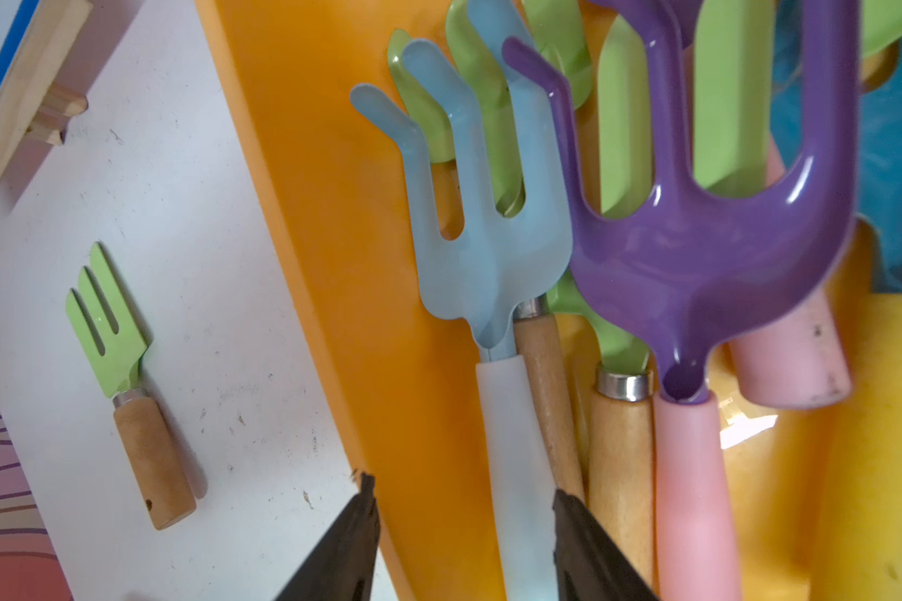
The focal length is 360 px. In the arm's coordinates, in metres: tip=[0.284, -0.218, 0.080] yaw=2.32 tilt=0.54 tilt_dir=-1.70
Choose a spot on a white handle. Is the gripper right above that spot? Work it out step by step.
White handle: at (525, 457)
Spot straight below the gripper: (486, 472)
Offset right in the picture ≈ 0.012 m
Offset up in the picture ≈ 0.007 m
Picture right, in the arm's axes = (cos(yaw), sin(yaw)) = (cos(2.32), sin(2.32)) = (-0.681, 0.732)
Picture up, in the arm's axes = (-sin(yaw), cos(yaw)) = (-0.732, -0.681)
Move = offset right × picture right + offset up × picture up = 0.012 × (-0.681, 0.732) + 0.007 × (-0.732, -0.681) = (-0.013, 0.004) m
Target = tip + move = (0.284, -0.218) + (-0.013, 0.004) = (0.271, -0.214) m
Length of the move = √((-0.013)² + 0.004²) = 0.014 m
Lined up (within 0.02 m)? 0.014 < 0.02, so yes
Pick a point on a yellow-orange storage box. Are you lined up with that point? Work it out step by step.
Yellow-orange storage box: at (334, 215)
Spot straight below the gripper: (486, 472)
Offset right in the picture ≈ -0.047 m
Offset up in the picture ≈ 0.078 m
Picture right, in the arm's axes = (cos(yaw), sin(yaw)) = (cos(2.32), sin(2.32)) = (-0.681, 0.732)
Picture up, in the arm's axes = (-sin(yaw), cos(yaw)) = (-0.732, -0.681)
Move = offset right × picture right + offset up × picture up = -0.047 × (-0.681, 0.732) + 0.078 × (-0.732, -0.681) = (-0.025, -0.088) m
Target = tip + move = (0.284, -0.218) + (-0.025, -0.088) = (0.259, -0.306) m
Length of the move = √((-0.025)² + (-0.088)²) = 0.091 m
Lined up (within 0.02 m)? 0.091 ≥ 0.02, so no
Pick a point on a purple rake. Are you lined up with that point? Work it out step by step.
Purple rake: at (700, 260)
Spot straight below the gripper: (486, 472)
Offset right in the picture ≈ 0.059 m
Offset up in the picture ≈ 0.063 m
Picture right, in the arm's axes = (cos(yaw), sin(yaw)) = (cos(2.32), sin(2.32)) = (-0.681, 0.732)
Picture up, in the arm's axes = (-sin(yaw), cos(yaw)) = (-0.732, -0.681)
Move = offset right × picture right + offset up × picture up = 0.059 × (-0.681, 0.732) + 0.063 × (-0.732, -0.681) = (-0.086, 0.000) m
Target = tip + move = (0.284, -0.218) + (-0.086, 0.000) = (0.198, -0.218) m
Length of the move = √((-0.086)² + 0.000²) = 0.086 m
Lined up (within 0.02 m)? 0.086 ≥ 0.02, so no
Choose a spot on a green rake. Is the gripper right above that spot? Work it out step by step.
Green rake: at (108, 340)
Spot straight below the gripper: (486, 472)
Offset right in the picture ≈ -0.296 m
Offset up in the picture ≈ 0.021 m
Picture right, in the arm's axes = (cos(yaw), sin(yaw)) = (cos(2.32), sin(2.32)) = (-0.681, 0.732)
Picture up, in the arm's axes = (-sin(yaw), cos(yaw)) = (-0.732, -0.681)
Move = offset right × picture right + offset up × picture up = -0.296 × (-0.681, 0.732) + 0.021 × (-0.732, -0.681) = (0.186, -0.231) m
Target = tip + move = (0.284, -0.218) + (0.186, -0.231) = (0.470, -0.449) m
Length of the move = √(0.186² + (-0.231)²) = 0.297 m
Lined up (within 0.02 m)? 0.297 ≥ 0.02, so no
